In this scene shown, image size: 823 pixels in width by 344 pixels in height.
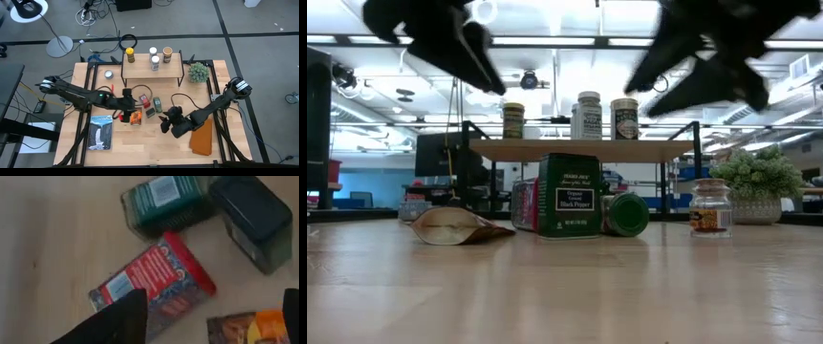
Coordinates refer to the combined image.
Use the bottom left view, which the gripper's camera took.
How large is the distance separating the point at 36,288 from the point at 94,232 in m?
0.09

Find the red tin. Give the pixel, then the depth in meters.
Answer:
(152,282), 0.221 meters

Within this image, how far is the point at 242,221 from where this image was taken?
0.19 meters

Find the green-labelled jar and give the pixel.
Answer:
(166, 195)

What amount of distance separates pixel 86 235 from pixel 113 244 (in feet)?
0.13

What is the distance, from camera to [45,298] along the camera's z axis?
0.34 m

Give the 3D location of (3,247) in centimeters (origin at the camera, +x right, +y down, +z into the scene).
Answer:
(-17.6, -1.5, 39.5)

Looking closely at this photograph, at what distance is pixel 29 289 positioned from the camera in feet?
1.17

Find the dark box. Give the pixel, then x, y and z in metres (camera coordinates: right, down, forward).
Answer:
[252, 217], at (0.065, -0.027, 0.187)

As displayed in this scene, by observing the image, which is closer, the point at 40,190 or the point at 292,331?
the point at 292,331

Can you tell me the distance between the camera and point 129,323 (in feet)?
0.28

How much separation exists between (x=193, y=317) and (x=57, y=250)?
0.579 feet

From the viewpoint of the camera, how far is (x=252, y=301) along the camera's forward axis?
25.0 cm

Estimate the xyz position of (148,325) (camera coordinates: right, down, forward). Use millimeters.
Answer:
(0, 52, 245)

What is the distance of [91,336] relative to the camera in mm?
74

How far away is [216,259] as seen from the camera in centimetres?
27.4

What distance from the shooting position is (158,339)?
27.4 cm

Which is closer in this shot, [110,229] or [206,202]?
[206,202]

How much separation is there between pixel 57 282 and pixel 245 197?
8.97 inches
